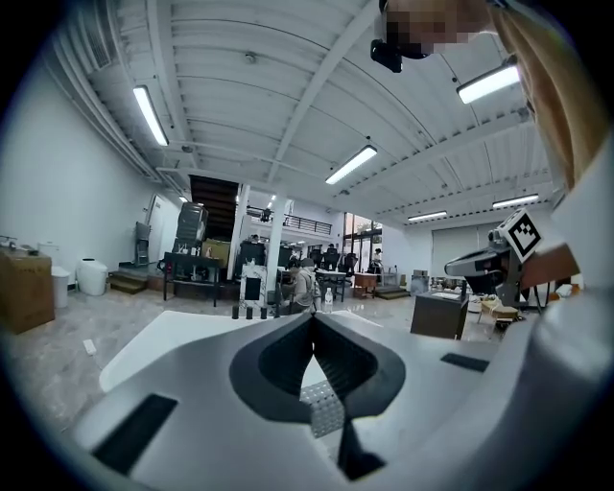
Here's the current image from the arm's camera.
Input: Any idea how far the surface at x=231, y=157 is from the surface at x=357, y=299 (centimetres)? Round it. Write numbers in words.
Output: Four hundred fifty-six centimetres.
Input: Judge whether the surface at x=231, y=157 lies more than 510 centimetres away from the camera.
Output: No.
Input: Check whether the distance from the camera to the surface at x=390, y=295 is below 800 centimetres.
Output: Yes.
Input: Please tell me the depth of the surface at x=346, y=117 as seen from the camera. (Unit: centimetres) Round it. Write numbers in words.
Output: One hundred forty-eight centimetres.
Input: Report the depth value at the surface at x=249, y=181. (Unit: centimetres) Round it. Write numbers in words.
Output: Two hundred ninety-seven centimetres.
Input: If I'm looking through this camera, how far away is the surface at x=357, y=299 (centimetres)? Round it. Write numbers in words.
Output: Three hundred seventy-nine centimetres.
